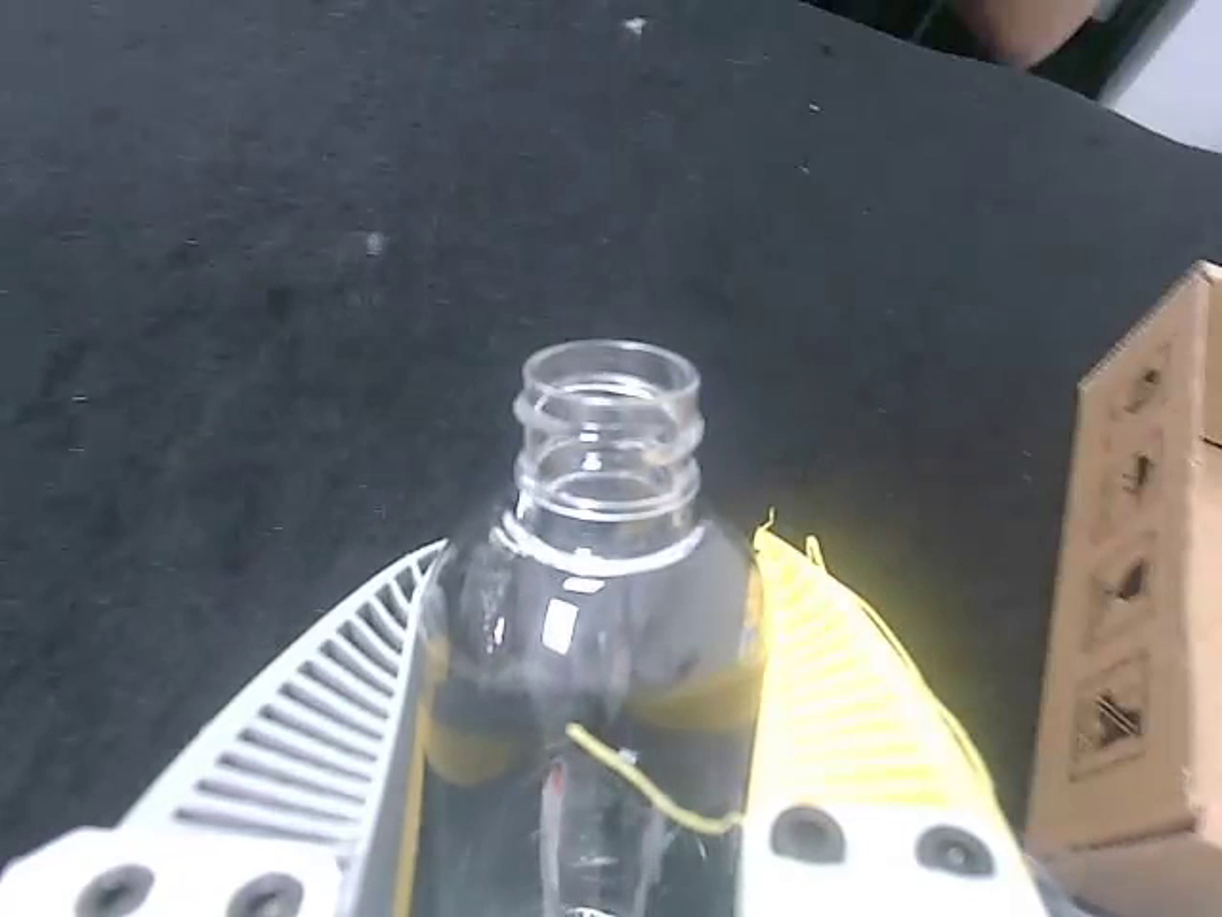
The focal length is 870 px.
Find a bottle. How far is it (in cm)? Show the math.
Location: (592, 606)
Opposite edges: (421, 626), (759, 634)
Apparent span = √((759 - 421)² + (634 - 626)²) = 338 px
Actual span ≈ 4.2 cm
Distance = focal length × actual span / apparent span = 870 × 4.2 / 338 = 10.8 cm
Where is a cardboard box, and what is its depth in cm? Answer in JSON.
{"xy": [1127, 791], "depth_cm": 15.7}
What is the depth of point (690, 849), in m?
0.097
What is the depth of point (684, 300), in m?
0.276
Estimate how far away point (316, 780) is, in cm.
8.8
